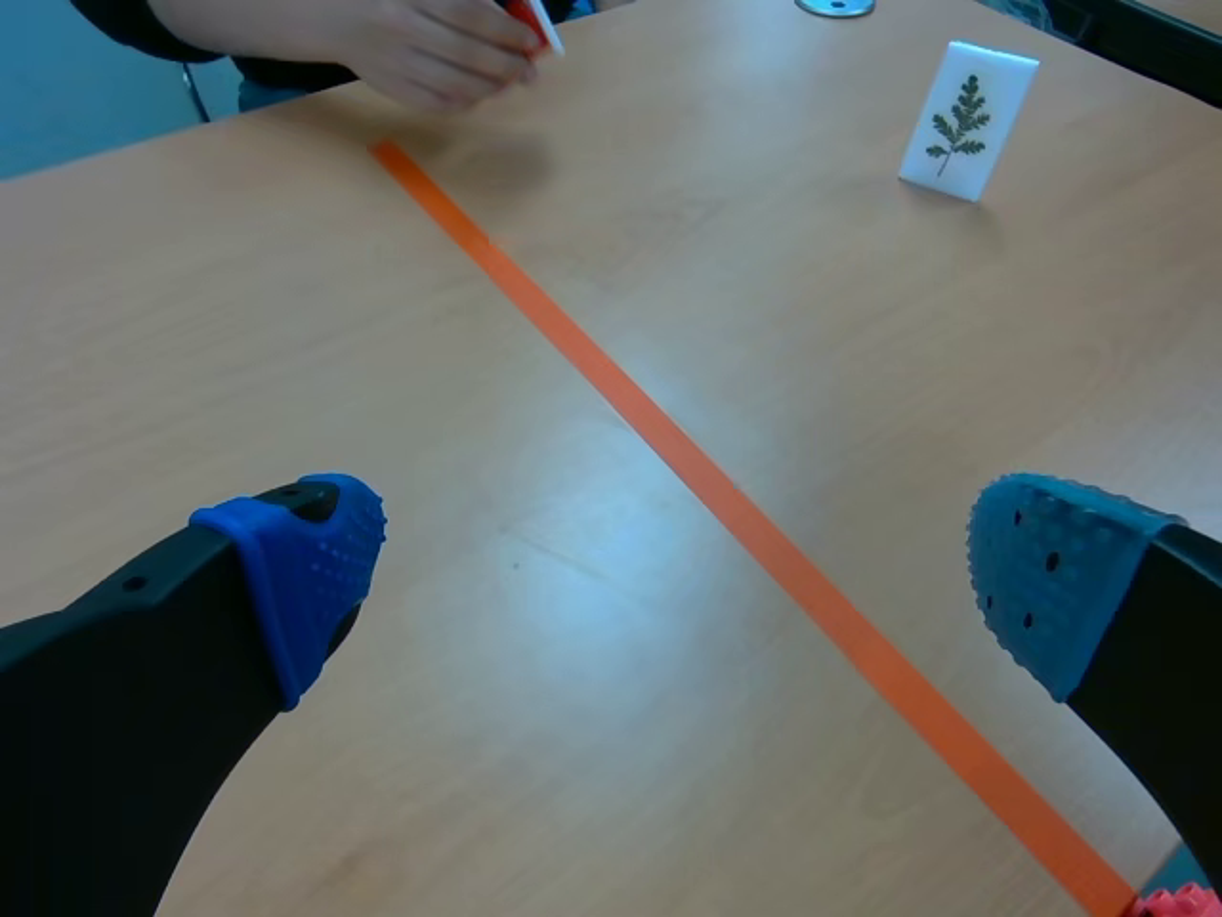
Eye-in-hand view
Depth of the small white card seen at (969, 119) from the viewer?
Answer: 48.9 centimeters
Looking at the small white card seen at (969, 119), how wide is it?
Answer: 5.8 centimeters
